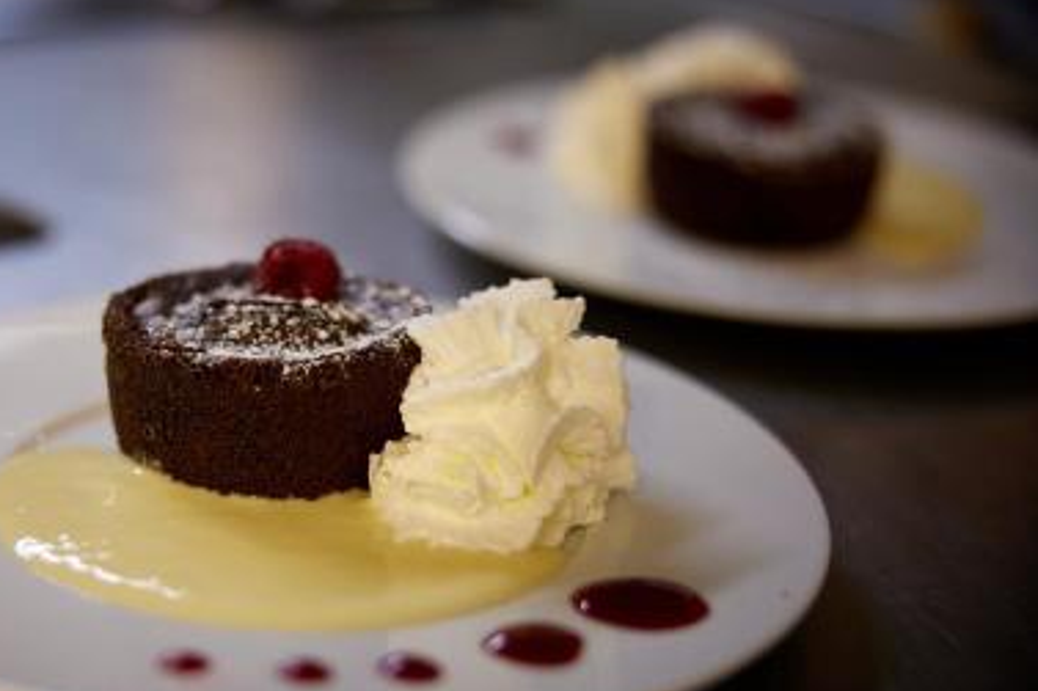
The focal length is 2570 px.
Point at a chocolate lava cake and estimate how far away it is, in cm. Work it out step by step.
Pixel: (260, 373)
Edge pixels: (108, 381), (419, 359)
Size in the image = sqrt((419 - 108)^2 + (381 - 359)^2) = 312 px
True size: about 7.4 cm
Depth = focal length * true size / size in the image = 2570 * 7.4 / 312 = 61.0 cm
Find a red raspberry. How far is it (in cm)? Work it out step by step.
Pixel: (298, 271)
Edge pixels: (257, 268), (340, 273)
Size in the image = sqrt((340 - 257)^2 + (273 - 268)^2) = 83 px
True size: about 2.0 cm
Depth = focal length * true size / size in the image = 2570 * 2.0 / 83 = 61.9 cm
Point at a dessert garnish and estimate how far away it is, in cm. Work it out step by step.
Pixel: (505, 425)
Edge pixels: (444, 543), (574, 298)
Size in the image = sqrt((574 - 444)^2 + (543 - 298)^2) = 277 px
True size: about 6.3 cm
Depth = focal length * true size / size in the image = 2570 * 6.3 / 277 = 58.5 cm
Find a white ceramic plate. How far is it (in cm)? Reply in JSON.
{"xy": [92, 659], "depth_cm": 52.0}
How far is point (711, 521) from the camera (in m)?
0.590
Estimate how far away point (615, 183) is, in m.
0.859
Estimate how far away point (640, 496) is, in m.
0.605
